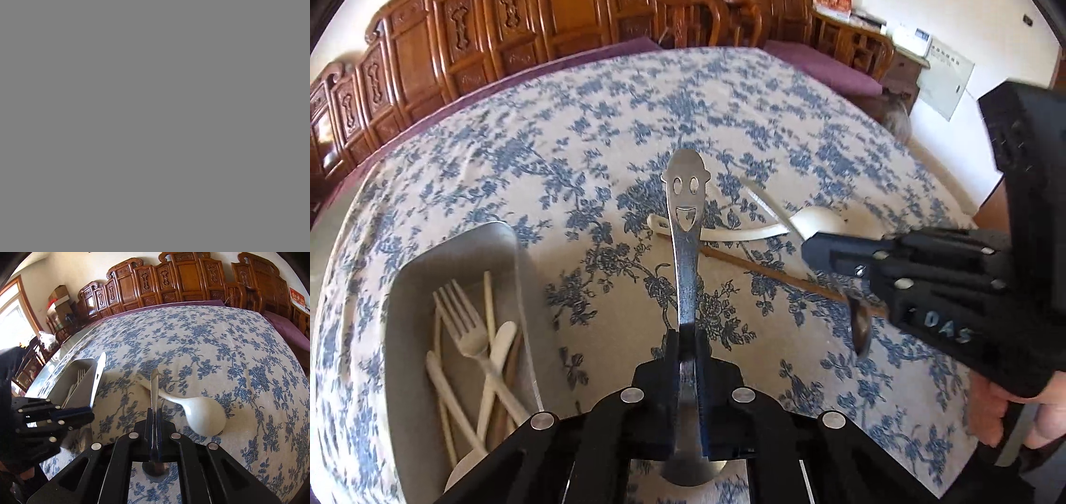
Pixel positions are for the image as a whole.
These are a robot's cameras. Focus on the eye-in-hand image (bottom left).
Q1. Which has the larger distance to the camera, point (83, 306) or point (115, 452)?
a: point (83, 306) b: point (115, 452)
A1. a: point (83, 306)

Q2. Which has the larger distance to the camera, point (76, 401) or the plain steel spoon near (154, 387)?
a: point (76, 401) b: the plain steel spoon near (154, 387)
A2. a: point (76, 401)

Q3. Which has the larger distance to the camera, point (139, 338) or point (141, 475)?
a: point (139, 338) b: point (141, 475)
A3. a: point (139, 338)

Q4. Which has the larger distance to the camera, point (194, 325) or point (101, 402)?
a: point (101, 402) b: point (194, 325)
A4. b: point (194, 325)

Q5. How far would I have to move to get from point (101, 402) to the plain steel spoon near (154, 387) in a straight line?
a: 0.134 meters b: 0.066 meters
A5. a: 0.134 meters

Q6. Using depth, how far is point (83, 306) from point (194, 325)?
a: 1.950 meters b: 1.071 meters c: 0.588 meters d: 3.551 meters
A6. a: 1.950 meters

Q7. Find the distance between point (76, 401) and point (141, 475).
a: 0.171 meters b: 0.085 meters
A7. a: 0.171 meters

